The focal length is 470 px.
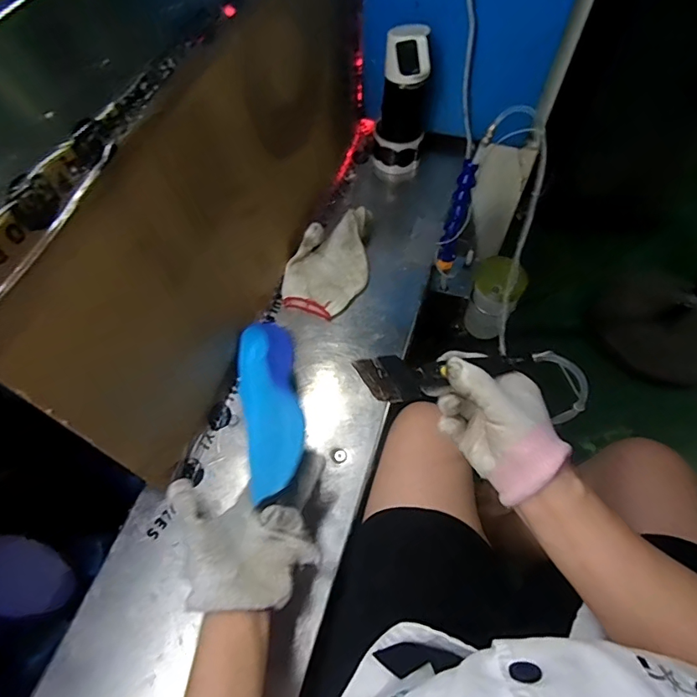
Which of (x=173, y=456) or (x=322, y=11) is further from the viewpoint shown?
(x=322, y=11)

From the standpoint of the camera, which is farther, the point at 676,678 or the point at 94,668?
the point at 94,668

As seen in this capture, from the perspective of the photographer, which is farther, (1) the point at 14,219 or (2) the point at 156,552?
(2) the point at 156,552

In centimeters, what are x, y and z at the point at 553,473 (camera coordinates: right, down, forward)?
(14.3, 8.8, 32.9)

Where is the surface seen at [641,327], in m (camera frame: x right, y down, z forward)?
(0.824, -0.058, 1.322)

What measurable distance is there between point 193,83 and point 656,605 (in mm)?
528

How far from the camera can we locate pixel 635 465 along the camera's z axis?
1.817ft

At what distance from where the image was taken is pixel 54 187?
0.30 meters

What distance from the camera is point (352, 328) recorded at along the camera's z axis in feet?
2.08

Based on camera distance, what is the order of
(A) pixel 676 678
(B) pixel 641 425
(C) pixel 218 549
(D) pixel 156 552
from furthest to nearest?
(B) pixel 641 425
(D) pixel 156 552
(C) pixel 218 549
(A) pixel 676 678

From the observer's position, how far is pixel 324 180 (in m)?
0.71

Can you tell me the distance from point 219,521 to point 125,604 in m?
0.14

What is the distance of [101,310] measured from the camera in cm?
37.2

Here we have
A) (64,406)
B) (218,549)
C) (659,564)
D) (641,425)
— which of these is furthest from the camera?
(641,425)

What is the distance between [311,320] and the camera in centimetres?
63.3

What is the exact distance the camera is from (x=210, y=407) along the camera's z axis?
1.801 feet

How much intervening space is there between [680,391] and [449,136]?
3.412 feet

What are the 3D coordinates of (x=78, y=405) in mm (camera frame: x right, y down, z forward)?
(-212, 44, 368)

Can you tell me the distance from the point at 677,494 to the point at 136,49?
2.252 feet

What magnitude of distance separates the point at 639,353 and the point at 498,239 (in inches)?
27.01

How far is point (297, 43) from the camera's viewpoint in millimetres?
545

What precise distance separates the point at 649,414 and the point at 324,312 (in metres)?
1.09

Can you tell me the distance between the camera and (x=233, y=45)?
0.44 metres
